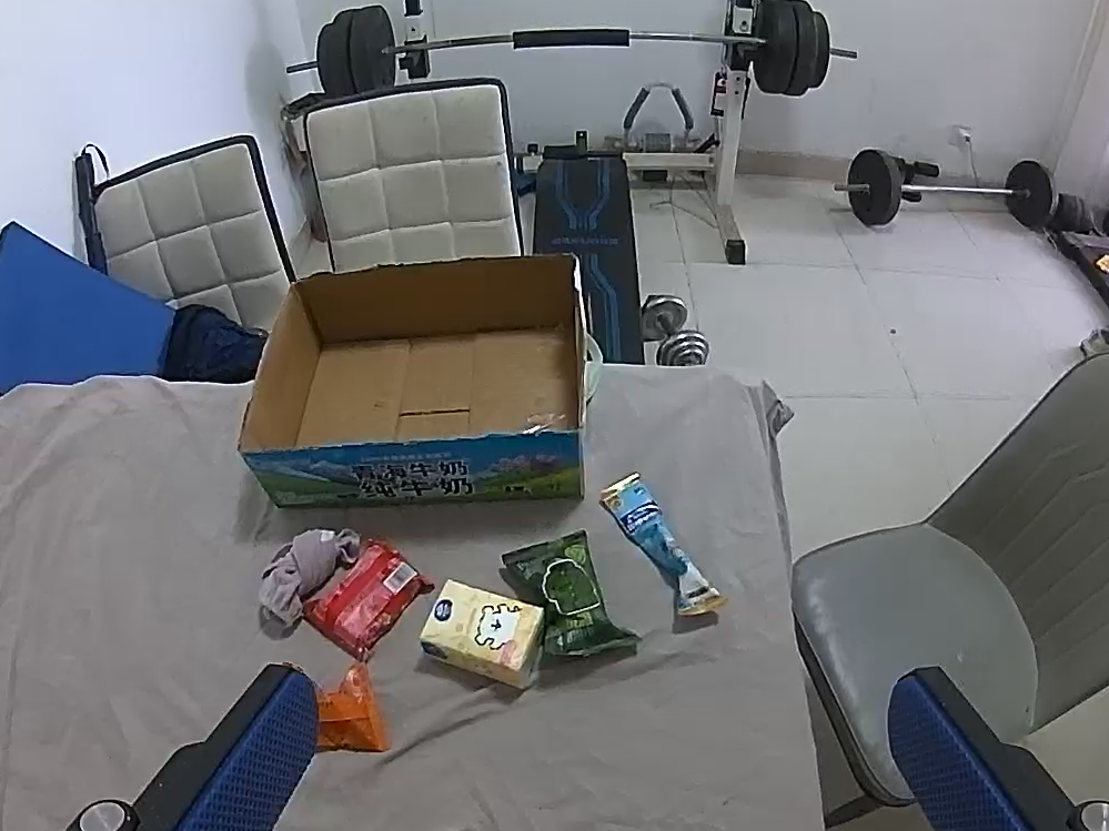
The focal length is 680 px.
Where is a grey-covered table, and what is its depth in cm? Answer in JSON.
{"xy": [88, 522], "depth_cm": 64.4}
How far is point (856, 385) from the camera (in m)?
1.763
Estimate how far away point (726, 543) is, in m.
0.660
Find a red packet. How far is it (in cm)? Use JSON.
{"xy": [368, 596], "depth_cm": 59.9}
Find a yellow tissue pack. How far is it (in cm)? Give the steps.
Position in the image: (484, 635)
Edges: (428, 612), (541, 653)
Size in pixels = √((541 − 428)² + (653 − 612)²) = 120 px
True size ≈ 10.4 cm
Depth = focal length × true size ÷ size in pixels = 680 × 10.4 ÷ 120 = 58.9 cm
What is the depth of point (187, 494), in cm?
67.6
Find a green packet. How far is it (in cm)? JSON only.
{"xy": [571, 596], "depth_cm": 59.1}
